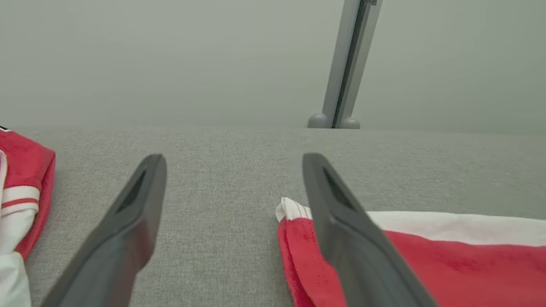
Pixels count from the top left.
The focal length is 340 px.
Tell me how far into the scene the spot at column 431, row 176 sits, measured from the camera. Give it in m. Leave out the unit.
0.348

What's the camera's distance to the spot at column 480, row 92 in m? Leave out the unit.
0.754

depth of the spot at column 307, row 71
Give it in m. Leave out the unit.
0.704

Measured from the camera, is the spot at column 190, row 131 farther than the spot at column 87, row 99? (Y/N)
N

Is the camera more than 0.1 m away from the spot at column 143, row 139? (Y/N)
Y

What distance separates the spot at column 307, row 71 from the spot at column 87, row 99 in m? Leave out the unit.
0.458

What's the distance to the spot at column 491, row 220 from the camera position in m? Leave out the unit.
0.258

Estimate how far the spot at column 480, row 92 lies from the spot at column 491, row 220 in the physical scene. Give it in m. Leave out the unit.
0.597

